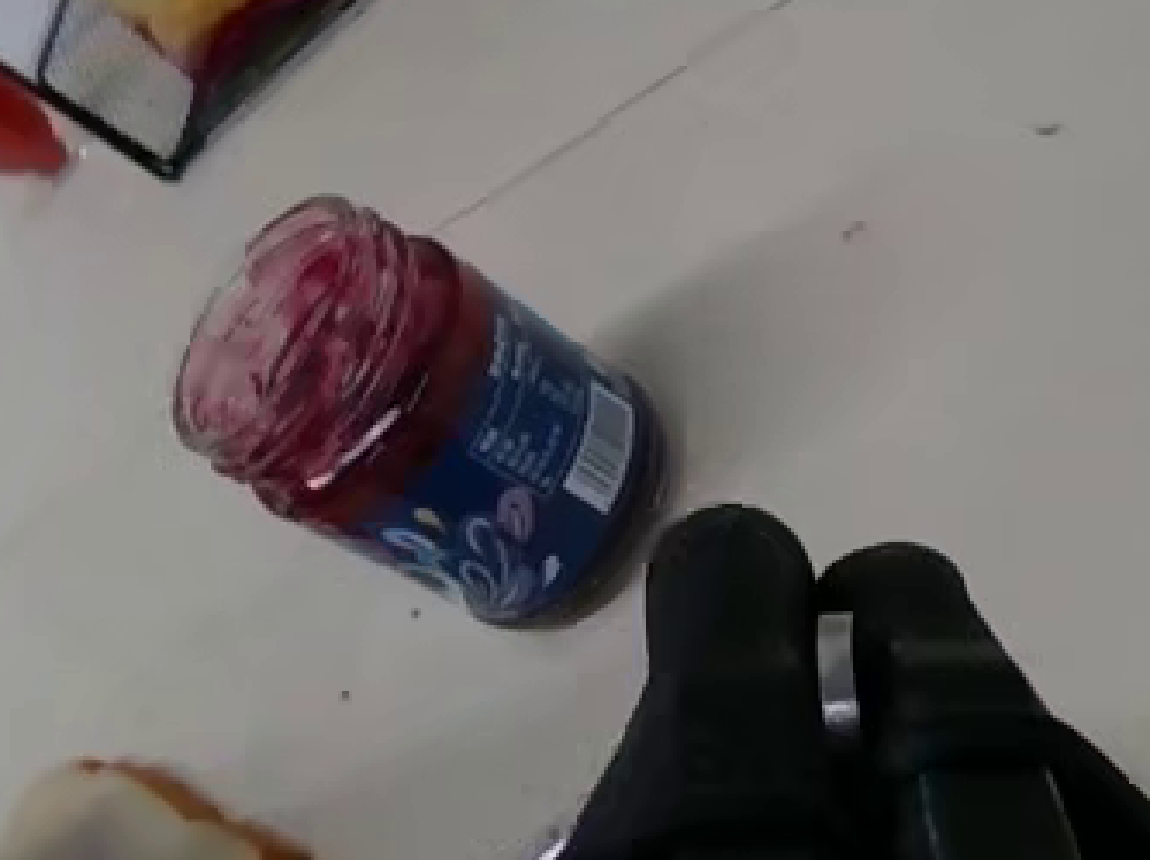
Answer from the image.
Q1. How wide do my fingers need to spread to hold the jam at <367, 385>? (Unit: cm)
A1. It measures about 5.3 centimetres.

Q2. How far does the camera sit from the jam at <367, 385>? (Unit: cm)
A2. Around 22.9 centimetres.

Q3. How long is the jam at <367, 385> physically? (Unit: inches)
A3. 3.6 inches.

